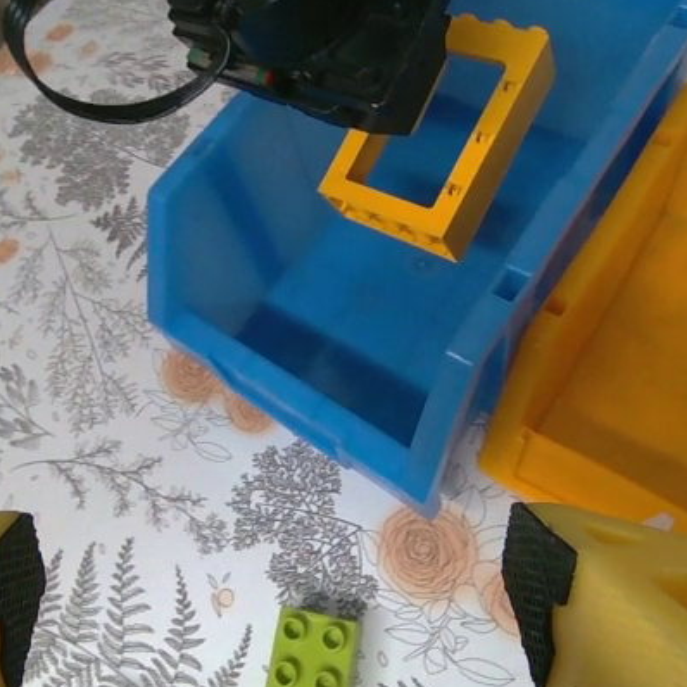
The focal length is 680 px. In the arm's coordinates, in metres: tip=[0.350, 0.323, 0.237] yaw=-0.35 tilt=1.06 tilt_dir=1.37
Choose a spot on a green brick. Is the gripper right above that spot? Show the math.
Green brick: pixel (311, 653)
Going straight down, the gripper lands at: (413, 666)
Offset right in the image ≈ -0.037 m
Offset up in the image ≈ 0.003 m
Image right, in the arm's axes = (cos(yaw), sin(yaw)) = (cos(-0.35), sin(-0.35)) = (0.939, -0.343)
Image up, in the arm's axes = (-sin(yaw), cos(yaw)) = (0.343, 0.939)
Move = offset right × image right + offset up × image up = -0.037 × (0.939, -0.343) + 0.003 × (0.343, 0.939) = (-0.034, 0.016) m
New position = tip + move = (0.350, 0.323) + (-0.034, 0.016) = (0.316, 0.339) m
Length of the move = √((-0.034)² + 0.016²) = 0.038 m
Lined up (within 0.02 m)? 0.038 ≥ 0.02, so no
